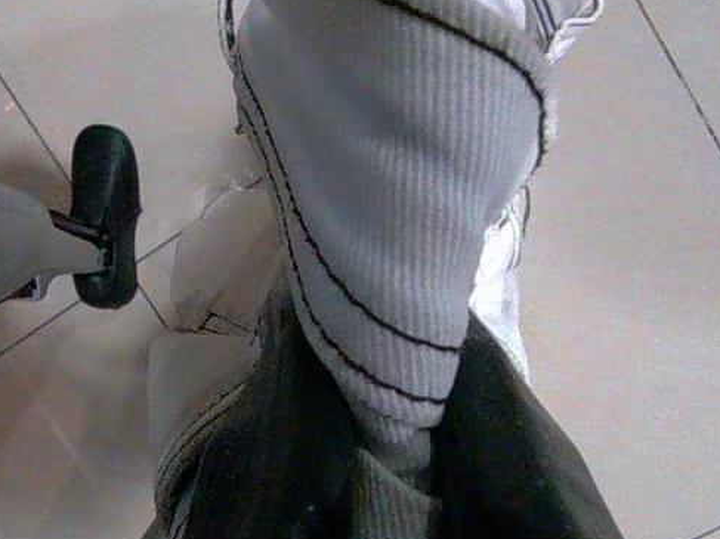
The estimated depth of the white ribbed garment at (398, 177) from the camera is 57 millimeters.
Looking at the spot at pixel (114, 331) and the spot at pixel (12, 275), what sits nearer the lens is the spot at pixel (12, 275).
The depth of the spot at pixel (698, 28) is 573 millimeters.
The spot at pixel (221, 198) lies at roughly 617 millimeters from the camera.
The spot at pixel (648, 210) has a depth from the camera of 612 millimeters.
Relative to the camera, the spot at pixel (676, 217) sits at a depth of 613 millimeters.
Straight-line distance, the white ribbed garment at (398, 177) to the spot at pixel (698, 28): 643 millimeters.
